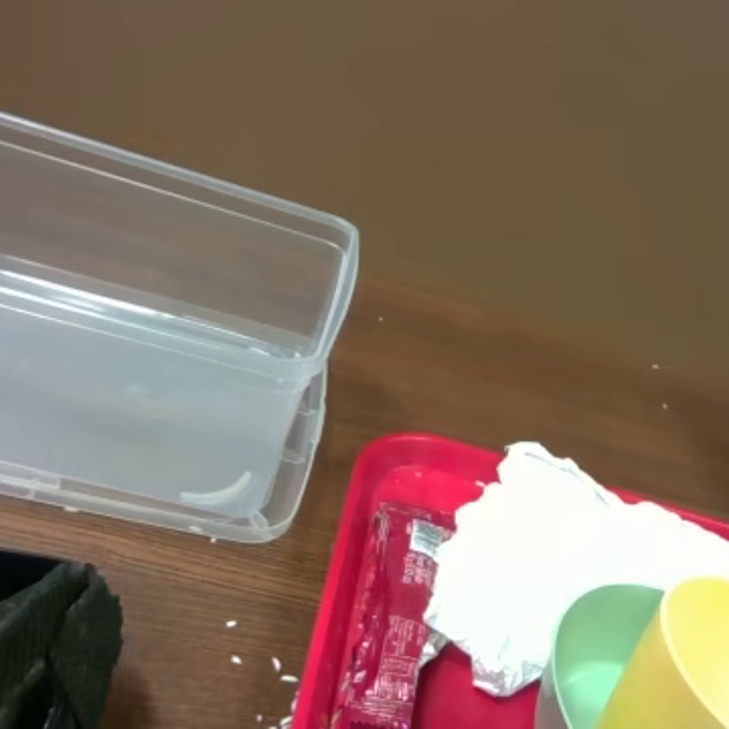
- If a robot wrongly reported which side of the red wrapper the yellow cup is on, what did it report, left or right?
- left
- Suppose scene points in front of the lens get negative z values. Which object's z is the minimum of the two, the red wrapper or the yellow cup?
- the red wrapper
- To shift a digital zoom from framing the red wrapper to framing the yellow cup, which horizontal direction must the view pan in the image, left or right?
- right
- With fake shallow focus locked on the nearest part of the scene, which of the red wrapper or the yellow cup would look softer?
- the red wrapper
